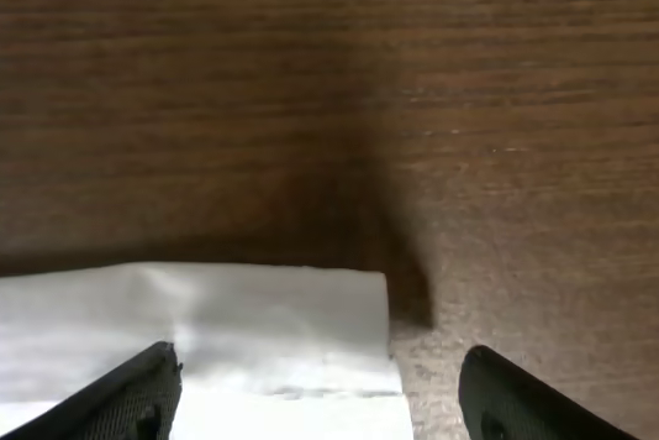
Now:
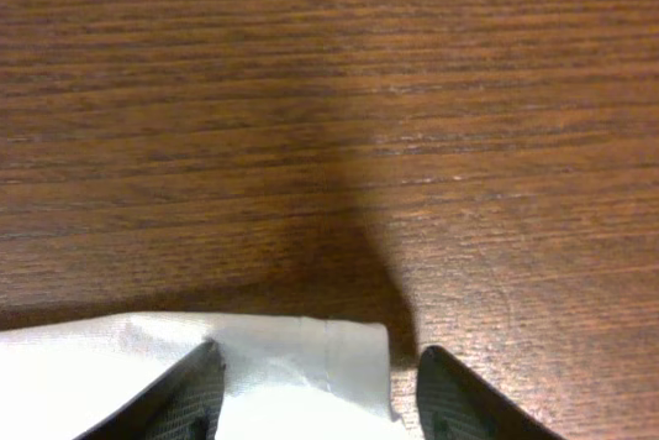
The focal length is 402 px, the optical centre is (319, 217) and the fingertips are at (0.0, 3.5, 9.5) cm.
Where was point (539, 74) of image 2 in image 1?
[536, 32]
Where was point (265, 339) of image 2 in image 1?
[266, 290]
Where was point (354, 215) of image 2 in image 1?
[356, 166]
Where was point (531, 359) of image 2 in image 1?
[520, 307]
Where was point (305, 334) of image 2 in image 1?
[305, 285]
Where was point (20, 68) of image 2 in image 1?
[36, 15]
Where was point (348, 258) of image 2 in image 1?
[350, 208]
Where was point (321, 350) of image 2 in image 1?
[321, 301]
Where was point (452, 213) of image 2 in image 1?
[449, 165]
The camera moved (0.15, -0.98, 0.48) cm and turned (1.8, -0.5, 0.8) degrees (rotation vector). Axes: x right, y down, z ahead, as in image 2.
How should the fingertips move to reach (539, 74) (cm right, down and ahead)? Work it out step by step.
In image 1: (536, 32)
Lens distortion: small
With the camera's turn undone = (536, 32) rotated by (-1.8, 0.5, -0.8) degrees = (535, 43)
Parallax in y = 43 - 74 = -31 px
Pixels from centre = 43 - 217 = -174 px
Depth = (focal length * move down - pixels from centre * move ahead) / parallax = (402 * (-0.98) - (-174) * 0.48) / (-31) = (-393.96 - (-83.52)) / (-31) = -310.44 / (-31) = 10.0 cm
Right of the camera = (x - centre x) * depth / focal length = (539 - 319) * 10.0 / 402 = 5.5 cm
Down from the camera = (y - centre y) * depth / focal length = (74 - 217) * 10.0 / 402 = -3.6 cm
From the fingertips = (right, down, depth) - fingertips = (5.5, -3.6, 10.0) - (0.0, 3.5, 9.5) = (5.5, -7.1, 0.5) cm
If I closed now, would that point be between the fingertips? no
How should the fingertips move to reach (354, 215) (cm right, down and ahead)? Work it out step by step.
In image 1: (356, 166)
Lens distortion: small
With the camera's turn undone = (356, 166) rotated by (-1.8, 0.5, -0.8) degrees = (359, 178)
Parallax in y = 178 - 215 = -37 px
Pixels from centre = 178 - 217 = -39 px
Depth = (focal length * move down - pixels from centre * move ahead) / parallax = (402 * (-0.98) - (-39) * 0.48) / (-37) = (-393.96 - (-18.72)) / (-37) = -375.24 / (-37) = 10.1 cm
Right of the camera = (x - centre x) * depth / focal length = (354 - 319) * 10.1 / 402 = 0.9 cm
Down from the camera = (y - centre y) * depth / focal length = (215 - 217) * 10.1 / 402 = -0.1 cm
From the fingertips = (right, down, depth) - fingertips = (0.9, -0.1, 10.1) - (0.0, 3.5, 9.5) = (0.9, -3.6, 0.6) cm
If I closed now, would that point be between the fingertips? no
